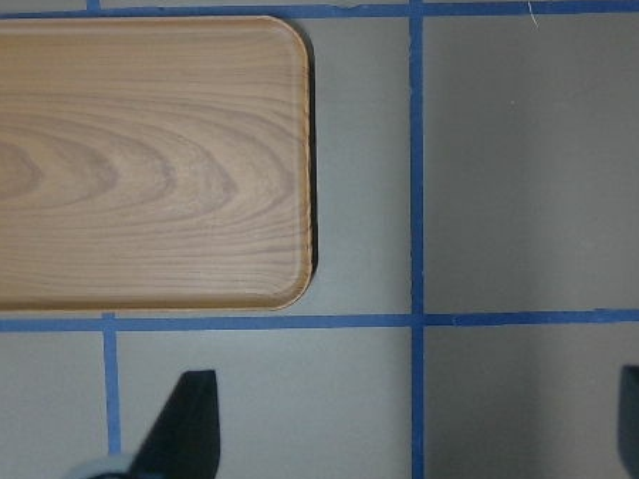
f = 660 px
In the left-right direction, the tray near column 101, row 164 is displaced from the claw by 21.6 cm to the left.
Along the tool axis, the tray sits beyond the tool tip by 34.7 cm.
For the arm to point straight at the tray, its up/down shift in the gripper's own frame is 0.6 cm up.
